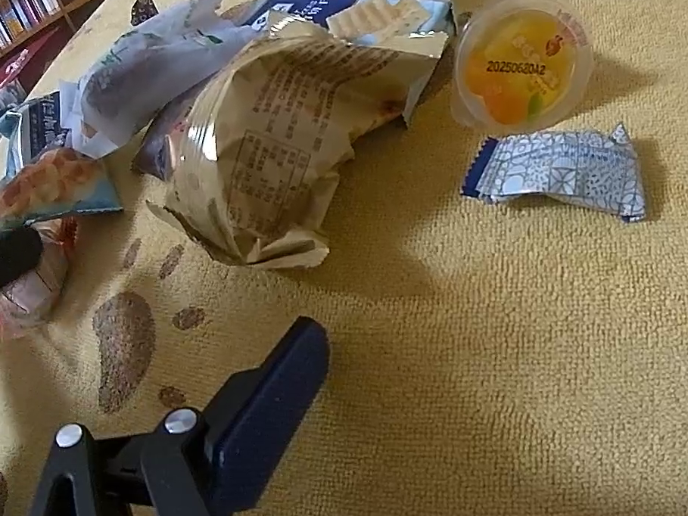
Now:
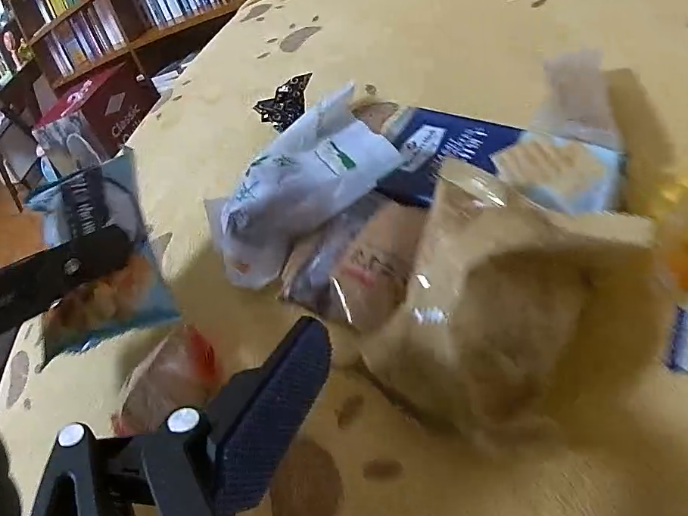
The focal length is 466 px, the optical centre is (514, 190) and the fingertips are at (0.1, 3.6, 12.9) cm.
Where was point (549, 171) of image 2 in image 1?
[376, 23]
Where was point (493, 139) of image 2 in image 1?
[333, 6]
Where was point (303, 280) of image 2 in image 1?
[148, 144]
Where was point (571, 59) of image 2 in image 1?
out of view
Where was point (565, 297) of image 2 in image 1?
[343, 110]
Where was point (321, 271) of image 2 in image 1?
[162, 132]
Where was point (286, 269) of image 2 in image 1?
[136, 137]
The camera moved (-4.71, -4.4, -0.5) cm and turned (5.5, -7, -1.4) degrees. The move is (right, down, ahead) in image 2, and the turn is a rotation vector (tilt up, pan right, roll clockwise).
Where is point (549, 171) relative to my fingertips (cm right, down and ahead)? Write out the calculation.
In image 1: (376, 23)
Lens distortion: too large to triangulate
Estimated depth: about 19.1 cm
Right of the camera = (x - centre x) * depth / focal length = (549 - 514) * 19.1 / 466 = 1.4 cm
Down from the camera = (y - centre y) * depth / focal length = (171 - 190) * 19.1 / 466 = -0.8 cm
Offset = (right, down, depth) - fingertips = (1.4, -0.8, 19.1) - (0.1, 3.6, 12.9) = (1.3, -4.4, 6.2) cm
Between the fingers? no
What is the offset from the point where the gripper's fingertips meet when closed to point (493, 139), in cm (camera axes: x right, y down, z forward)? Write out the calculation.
In image 1: (333, 6)
Lens distortion: too large to triangulate
Estimated depth: about 20.9 cm
Right of the camera = (x - centre x) * depth / focal length = (493 - 514) * 20.9 / 466 = -0.9 cm
Down from the camera = (y - centre y) * depth / focal length = (139 - 190) * 20.9 / 466 = -2.3 cm
Offset = (right, down, depth) - fingertips = (-0.9, -2.3, 20.9) - (0.1, 3.6, 12.9) = (-1.0, -5.9, 8.0) cm
Between the fingers? no
